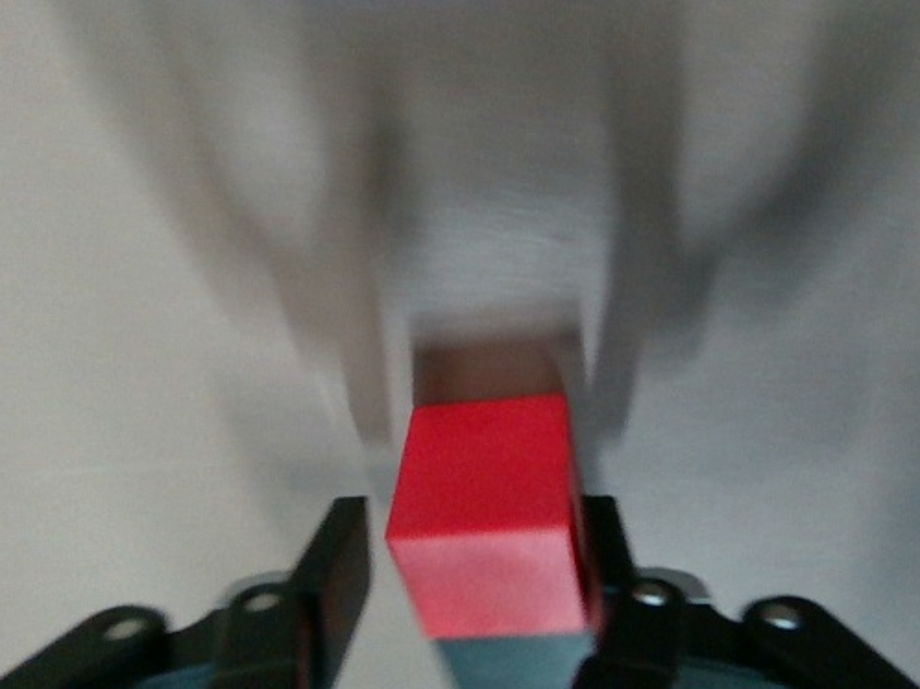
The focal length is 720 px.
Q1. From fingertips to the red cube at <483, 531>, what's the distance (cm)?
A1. My estimate: 3.0 centimetres.

